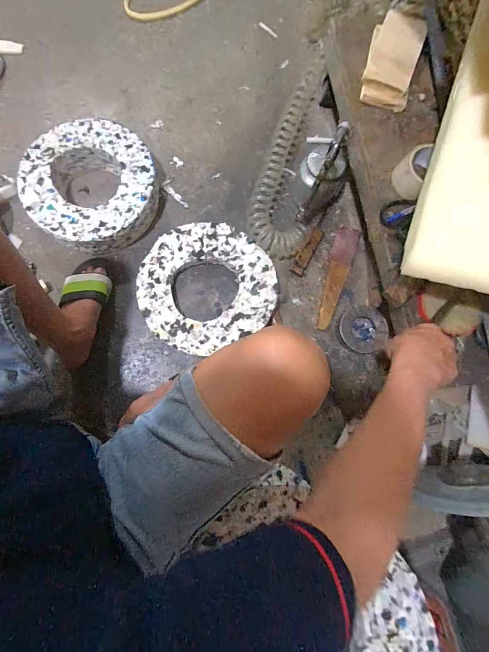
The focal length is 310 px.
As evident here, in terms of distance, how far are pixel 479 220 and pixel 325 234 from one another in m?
0.367

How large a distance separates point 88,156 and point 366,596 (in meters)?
0.892

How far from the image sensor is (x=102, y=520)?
0.331 metres

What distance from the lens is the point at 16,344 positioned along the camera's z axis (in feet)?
1.190

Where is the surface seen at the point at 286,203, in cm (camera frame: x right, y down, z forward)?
(10.2, -31.9, 79.5)

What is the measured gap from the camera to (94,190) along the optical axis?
746 millimetres

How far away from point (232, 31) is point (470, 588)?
1399 mm

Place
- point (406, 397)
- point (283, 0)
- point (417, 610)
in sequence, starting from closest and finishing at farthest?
point (406, 397) < point (417, 610) < point (283, 0)

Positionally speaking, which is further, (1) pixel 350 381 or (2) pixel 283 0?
(2) pixel 283 0

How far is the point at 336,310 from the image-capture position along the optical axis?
759 mm

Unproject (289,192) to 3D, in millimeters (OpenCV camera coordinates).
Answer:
(112, -352, 808)

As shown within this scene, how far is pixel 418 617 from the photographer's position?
1.403 ft

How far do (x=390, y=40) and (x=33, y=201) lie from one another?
0.841 metres

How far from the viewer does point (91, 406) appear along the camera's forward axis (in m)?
0.643

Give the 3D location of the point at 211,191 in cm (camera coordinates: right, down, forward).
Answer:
(-9.3, -36.0, 79.3)

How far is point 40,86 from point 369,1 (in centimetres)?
94.5

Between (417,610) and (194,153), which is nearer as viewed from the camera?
(417,610)

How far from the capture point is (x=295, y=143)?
829mm

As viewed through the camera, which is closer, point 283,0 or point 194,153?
point 194,153

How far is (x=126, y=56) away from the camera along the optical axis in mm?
824

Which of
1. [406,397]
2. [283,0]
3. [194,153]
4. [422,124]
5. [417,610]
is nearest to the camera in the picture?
[406,397]

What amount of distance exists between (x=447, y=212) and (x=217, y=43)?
91.8 centimetres

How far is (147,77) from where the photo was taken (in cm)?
84.1
